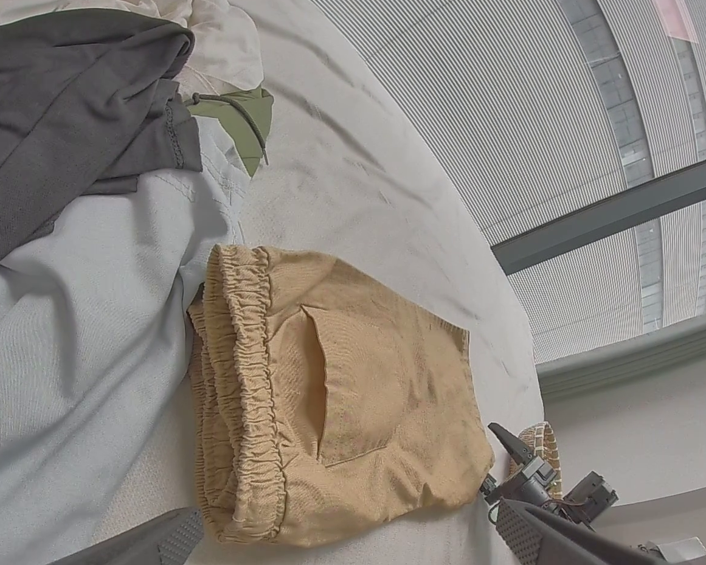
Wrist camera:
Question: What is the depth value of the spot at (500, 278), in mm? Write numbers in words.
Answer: One thousand two hundred twenty-three millimetres.

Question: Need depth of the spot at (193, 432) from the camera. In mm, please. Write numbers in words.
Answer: One hundred fifty-six millimetres.

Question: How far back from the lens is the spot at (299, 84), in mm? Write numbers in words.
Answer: Four hundred fifty-one millimetres.

